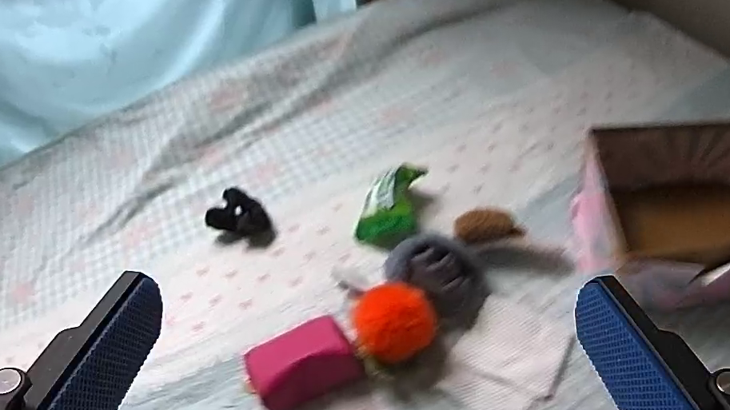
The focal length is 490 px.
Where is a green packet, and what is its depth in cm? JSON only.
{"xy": [391, 208], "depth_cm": 55.1}
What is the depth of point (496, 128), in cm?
67.3
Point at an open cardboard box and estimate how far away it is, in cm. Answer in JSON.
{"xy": [716, 208], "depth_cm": 47.7}
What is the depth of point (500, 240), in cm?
52.4
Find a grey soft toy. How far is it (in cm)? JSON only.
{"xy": [436, 273], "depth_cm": 46.4}
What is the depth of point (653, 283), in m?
0.375
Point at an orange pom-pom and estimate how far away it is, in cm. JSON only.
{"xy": [395, 323], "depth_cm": 42.3}
